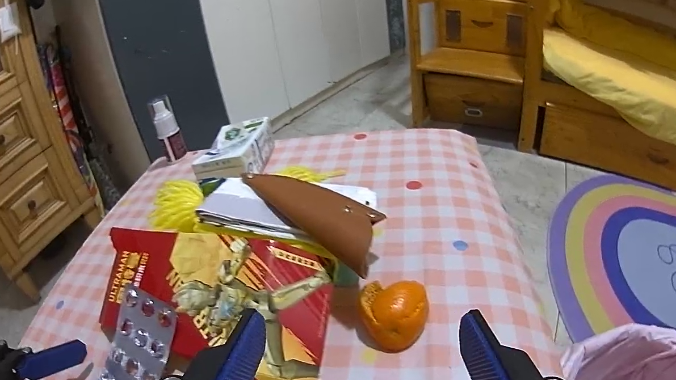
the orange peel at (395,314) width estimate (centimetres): 4.0
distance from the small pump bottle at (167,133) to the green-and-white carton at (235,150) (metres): 0.157
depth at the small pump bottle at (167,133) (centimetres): 41.5
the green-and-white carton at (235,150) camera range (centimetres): 34.7
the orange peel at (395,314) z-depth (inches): 7.5
